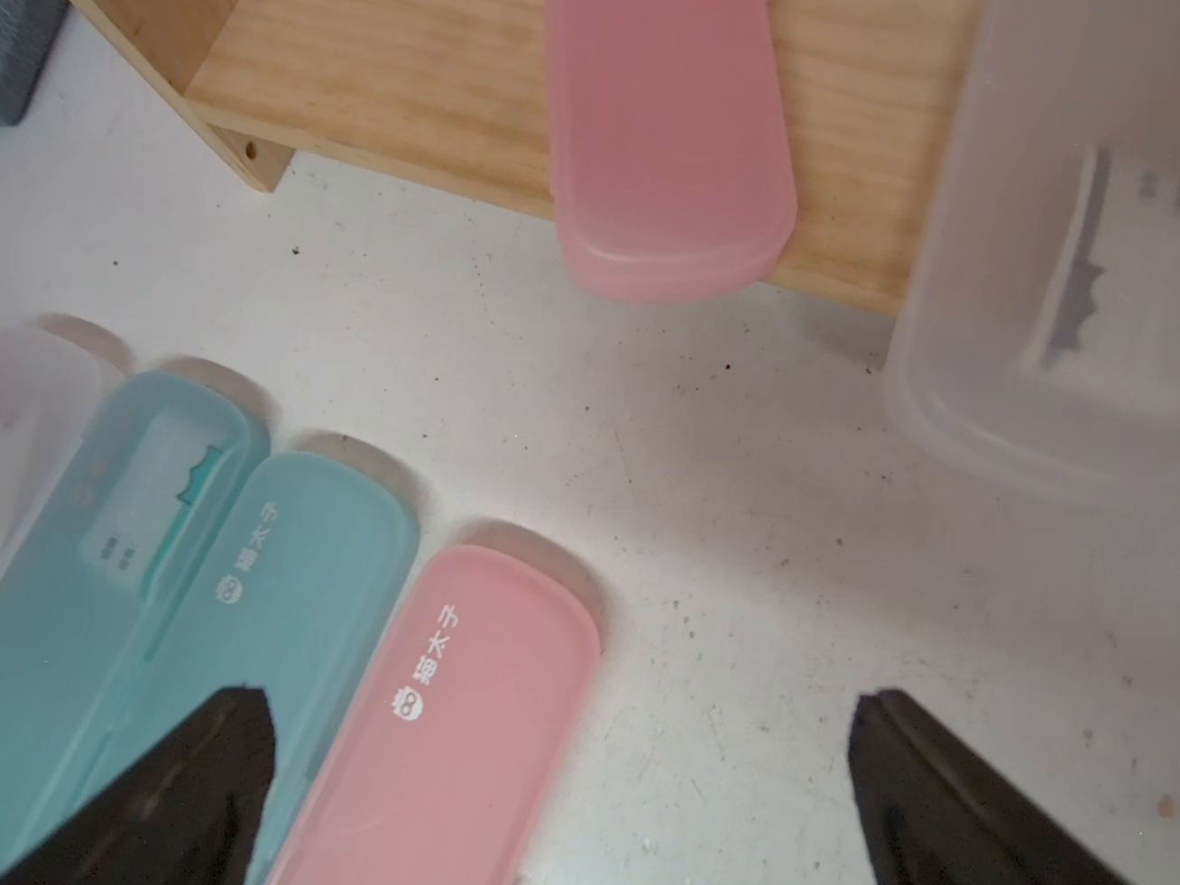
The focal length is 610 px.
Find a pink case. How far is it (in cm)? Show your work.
Position in the image: (675, 195)
Opposite edges: (546, 73), (774, 62)
Apparent span = sqrt((774 - 546)^2 + (73 - 62)^2) = 228 px
True span ≈ 7.7 cm
Depth = focal length * true span / apparent span = 610 * 7.7 / 228 = 20.6 cm
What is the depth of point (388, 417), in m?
0.268
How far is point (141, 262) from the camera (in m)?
0.307
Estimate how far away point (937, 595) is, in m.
0.221
